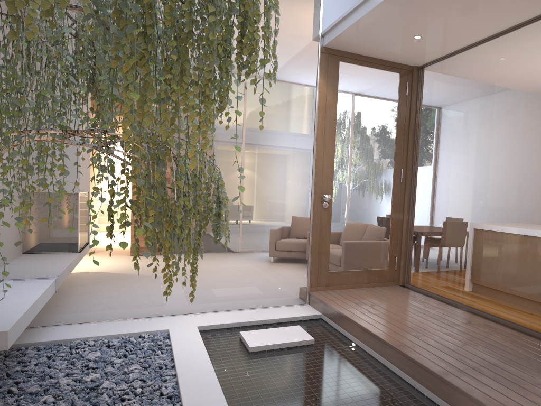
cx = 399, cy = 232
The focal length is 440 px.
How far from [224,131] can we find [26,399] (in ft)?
8.14

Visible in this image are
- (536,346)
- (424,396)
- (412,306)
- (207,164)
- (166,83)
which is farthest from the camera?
(412,306)

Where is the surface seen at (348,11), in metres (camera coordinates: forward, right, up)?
(3.80, -0.43, 1.89)

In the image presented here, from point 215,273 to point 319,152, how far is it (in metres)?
1.52

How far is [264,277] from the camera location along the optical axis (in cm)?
436

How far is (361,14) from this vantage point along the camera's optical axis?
362 cm

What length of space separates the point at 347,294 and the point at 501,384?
235cm

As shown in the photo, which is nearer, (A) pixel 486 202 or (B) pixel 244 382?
(B) pixel 244 382

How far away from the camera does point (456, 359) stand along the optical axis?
9.31 feet

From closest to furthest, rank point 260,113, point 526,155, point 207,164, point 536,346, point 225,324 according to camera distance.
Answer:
point 260,113 → point 207,164 → point 536,346 → point 526,155 → point 225,324

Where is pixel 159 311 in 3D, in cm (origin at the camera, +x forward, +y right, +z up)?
(393, -207, -69)

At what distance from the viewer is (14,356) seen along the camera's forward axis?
119 inches

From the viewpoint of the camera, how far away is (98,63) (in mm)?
2168

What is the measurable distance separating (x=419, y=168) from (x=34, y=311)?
3.50m

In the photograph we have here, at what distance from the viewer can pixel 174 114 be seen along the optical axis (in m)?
1.49

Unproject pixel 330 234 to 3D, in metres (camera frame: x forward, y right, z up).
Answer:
(4.64, -0.68, -0.01)

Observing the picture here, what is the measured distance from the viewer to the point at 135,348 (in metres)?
3.23

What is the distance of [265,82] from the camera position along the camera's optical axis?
4.17m

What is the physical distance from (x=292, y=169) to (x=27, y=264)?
222cm

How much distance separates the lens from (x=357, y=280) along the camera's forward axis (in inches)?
191

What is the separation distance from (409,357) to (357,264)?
2095 mm

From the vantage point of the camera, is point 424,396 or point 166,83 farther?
point 424,396

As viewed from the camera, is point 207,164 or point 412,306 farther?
point 412,306
